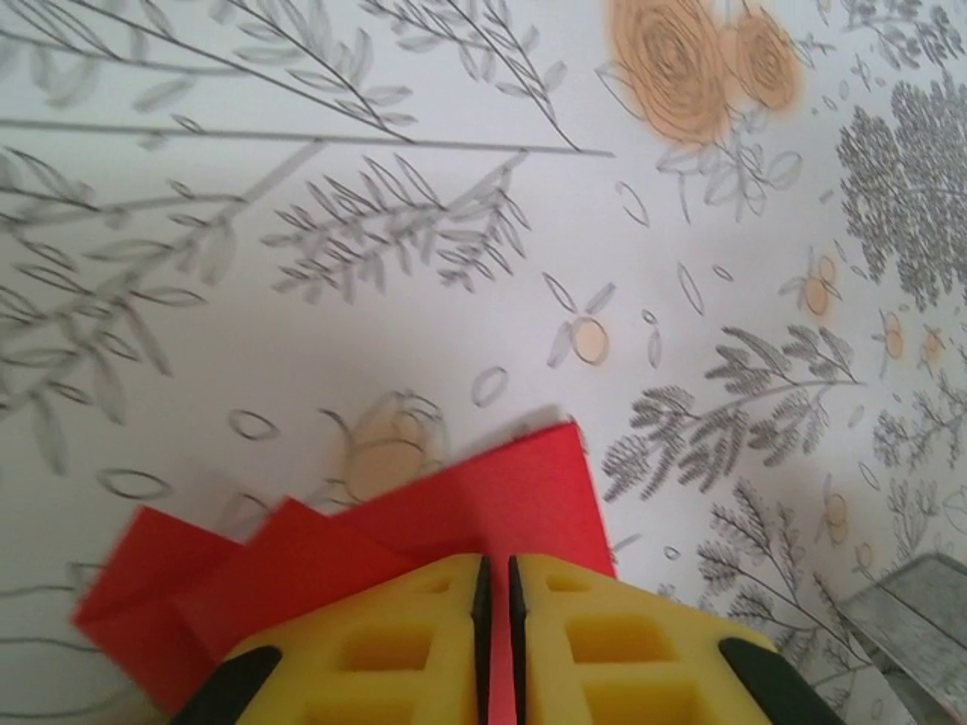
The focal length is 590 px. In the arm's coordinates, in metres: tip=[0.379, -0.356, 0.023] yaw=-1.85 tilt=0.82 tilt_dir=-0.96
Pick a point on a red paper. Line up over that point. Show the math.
Red paper: at (307, 559)
Going straight down, the gripper lands at: (479, 572)
Offset right in the picture ≈ -0.030 m
Offset up in the picture ≈ 0.005 m
Picture right, in the arm's axes = (cos(yaw), sin(yaw)) = (cos(-1.85), sin(-1.85)) = (-0.276, -0.961)
Picture up, in the arm's axes = (-sin(yaw), cos(yaw)) = (0.961, -0.276)
Move = offset right × picture right + offset up × picture up = -0.030 × (-0.276, -0.961) + 0.005 × (0.961, -0.276) = (0.013, 0.027) m
Goal = tip + move = (0.379, -0.356) + (0.013, 0.027) = (0.392, -0.329) m
Length of the move = √(0.013² + 0.027²) = 0.030 m
Lined up before the move (within 0.02 m)? 0.030 ≥ 0.02, so no
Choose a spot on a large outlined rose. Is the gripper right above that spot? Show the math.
Large outlined rose: at (667, 38)
Going straight down, the gripper lands at: (479, 572)
Offset right in the picture ≈ 0.052 m
Offset up in the picture ≈ 0.118 m
Picture right, in the arm's axes = (cos(yaw), sin(yaw)) = (cos(-1.85), sin(-1.85)) = (-0.276, -0.961)
Picture up, in the arm's axes = (-sin(yaw), cos(yaw)) = (0.961, -0.276)
Move = offset right × picture right + offset up × picture up = 0.052 × (-0.276, -0.961) + 0.118 × (0.961, -0.276) = (0.099, -0.083) m
Goal = tip + move = (0.379, -0.356) + (0.099, -0.083) = (0.478, -0.439) m
Length of the move = √(0.099² + (-0.083)²) = 0.129 m
Lined up (within 0.02 m)? 0.129 ≥ 0.02, so no
